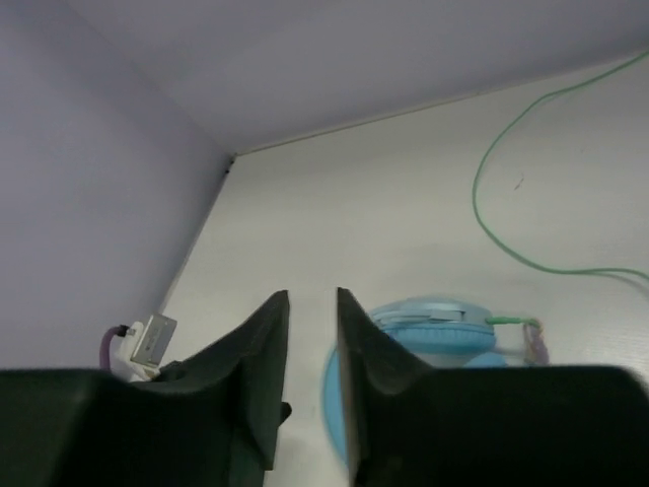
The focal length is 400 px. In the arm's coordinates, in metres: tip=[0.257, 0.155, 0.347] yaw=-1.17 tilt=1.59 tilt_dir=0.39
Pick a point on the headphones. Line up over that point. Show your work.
Headphones: pixel (431, 327)
Spot straight below the gripper: (518, 466)
Offset right in the picture ≈ -0.025 m
Offset up in the picture ≈ 0.104 m
Picture right, in the arm's axes = (cos(yaw), sin(yaw)) = (cos(-1.17), sin(-1.17)) = (0.390, -0.921)
Picture up, in the arm's axes = (-sin(yaw), cos(yaw)) = (0.921, 0.390)
Move = offset right · picture right + offset up · picture up = -0.025 · (0.390, -0.921) + 0.104 · (0.921, 0.390) = (0.086, 0.064) m
Goal = tip + move = (0.257, 0.155) + (0.086, 0.064) = (0.343, 0.219) m
Length of the move = √(0.086² + 0.064²) = 0.107 m
Lined up before moving (within 0.02 m)? 0.107 ≥ 0.02, so no
